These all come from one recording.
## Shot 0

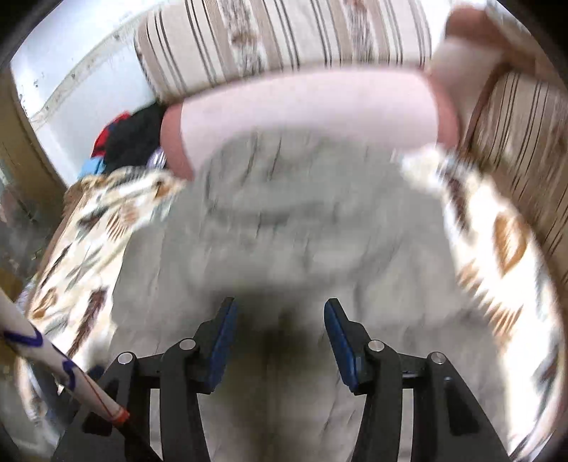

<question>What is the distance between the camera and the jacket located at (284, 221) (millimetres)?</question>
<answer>204 mm</answer>
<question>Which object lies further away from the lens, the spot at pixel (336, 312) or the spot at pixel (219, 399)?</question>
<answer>The spot at pixel (219, 399)</answer>
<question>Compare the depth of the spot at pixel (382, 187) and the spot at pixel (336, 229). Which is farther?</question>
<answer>The spot at pixel (382, 187)</answer>
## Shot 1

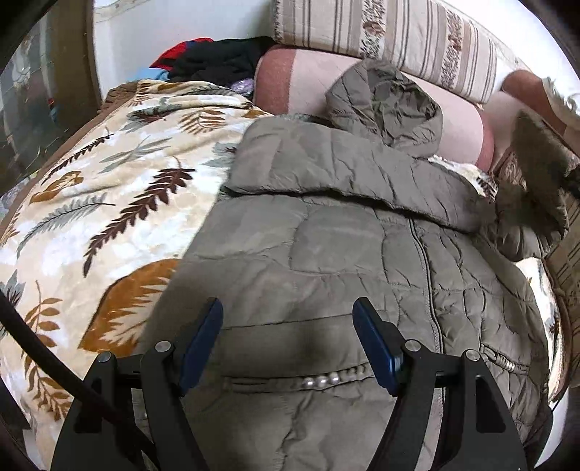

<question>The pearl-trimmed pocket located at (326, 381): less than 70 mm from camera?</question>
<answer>No</answer>
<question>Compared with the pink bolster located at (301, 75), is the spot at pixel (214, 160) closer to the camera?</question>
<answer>Yes</answer>
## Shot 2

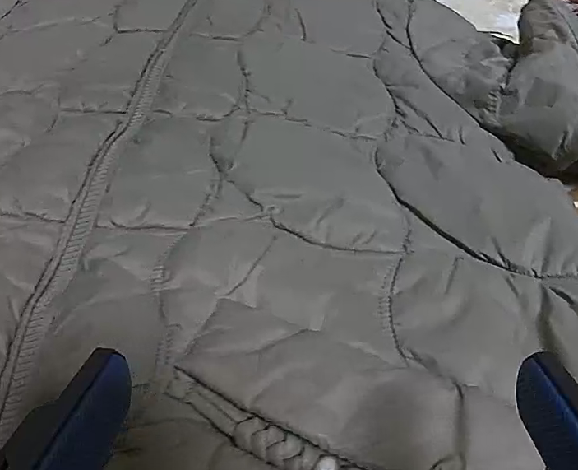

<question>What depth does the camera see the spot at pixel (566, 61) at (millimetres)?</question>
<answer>274 mm</answer>
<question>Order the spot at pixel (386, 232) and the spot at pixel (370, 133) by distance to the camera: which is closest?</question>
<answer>The spot at pixel (386, 232)</answer>
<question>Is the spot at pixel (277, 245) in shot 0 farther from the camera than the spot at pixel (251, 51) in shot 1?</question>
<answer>No</answer>
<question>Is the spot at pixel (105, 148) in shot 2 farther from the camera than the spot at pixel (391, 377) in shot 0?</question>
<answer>Yes</answer>
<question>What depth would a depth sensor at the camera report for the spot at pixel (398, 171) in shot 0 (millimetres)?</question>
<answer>257 mm</answer>
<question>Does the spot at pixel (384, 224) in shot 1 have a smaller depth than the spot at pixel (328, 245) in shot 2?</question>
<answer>No</answer>
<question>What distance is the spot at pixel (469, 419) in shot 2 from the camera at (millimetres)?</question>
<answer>166 mm</answer>
